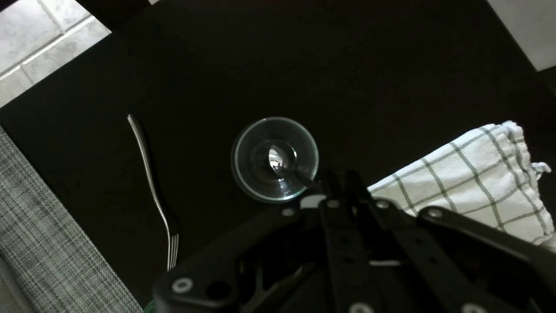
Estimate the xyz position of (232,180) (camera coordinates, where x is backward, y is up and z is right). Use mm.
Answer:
(-372, -26, -56)

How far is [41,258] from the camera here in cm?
35.8

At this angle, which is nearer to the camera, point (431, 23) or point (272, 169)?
point (272, 169)

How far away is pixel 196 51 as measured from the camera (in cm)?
37.3

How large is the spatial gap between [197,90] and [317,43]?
152mm

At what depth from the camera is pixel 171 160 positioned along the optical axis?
36.9 cm

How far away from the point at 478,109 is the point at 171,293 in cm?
41.6

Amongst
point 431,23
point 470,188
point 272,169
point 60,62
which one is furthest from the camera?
point 60,62

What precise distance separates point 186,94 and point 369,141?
0.730 feet

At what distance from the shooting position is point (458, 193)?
36.4 centimetres

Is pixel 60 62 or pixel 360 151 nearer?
pixel 360 151

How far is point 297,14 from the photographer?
0.378 meters

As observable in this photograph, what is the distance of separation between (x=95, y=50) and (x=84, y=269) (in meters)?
0.251

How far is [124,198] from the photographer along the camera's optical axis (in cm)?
36.6

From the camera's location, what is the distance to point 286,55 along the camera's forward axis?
1.237 feet

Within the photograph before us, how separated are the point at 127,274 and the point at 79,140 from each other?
163 mm

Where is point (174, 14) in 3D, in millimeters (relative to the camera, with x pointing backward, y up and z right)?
(-373, 168, -124)

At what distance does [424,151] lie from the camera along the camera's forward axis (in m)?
0.382

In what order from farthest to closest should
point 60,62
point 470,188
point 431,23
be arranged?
point 60,62
point 431,23
point 470,188

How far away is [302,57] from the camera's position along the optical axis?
378 mm

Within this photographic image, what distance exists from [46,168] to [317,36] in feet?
1.139

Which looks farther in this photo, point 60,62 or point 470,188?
point 60,62

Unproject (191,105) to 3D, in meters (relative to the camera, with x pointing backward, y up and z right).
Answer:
(-0.371, 0.061, -0.103)
